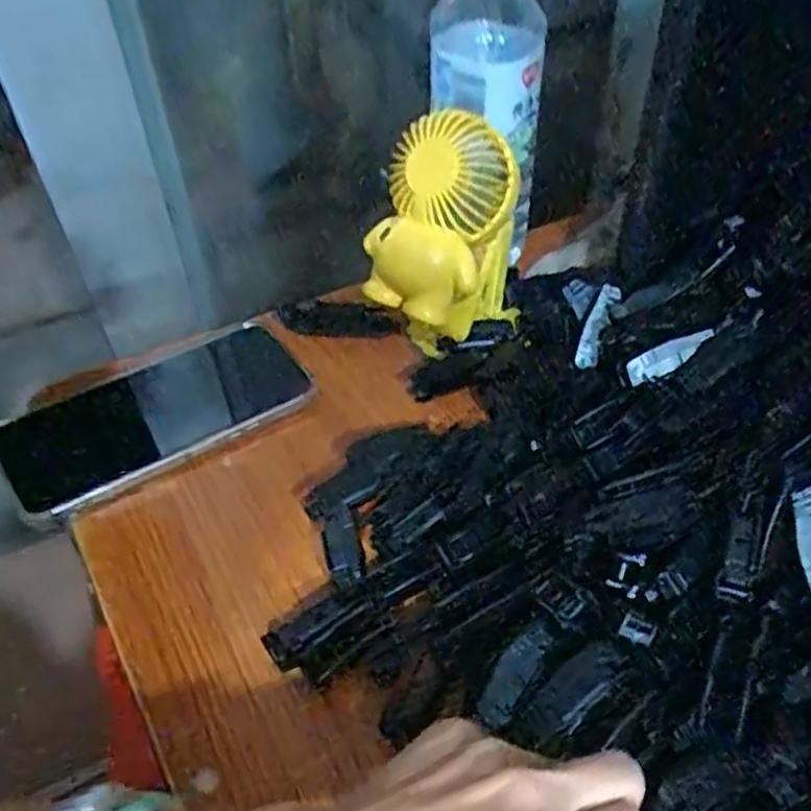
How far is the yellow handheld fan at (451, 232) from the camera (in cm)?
43.7
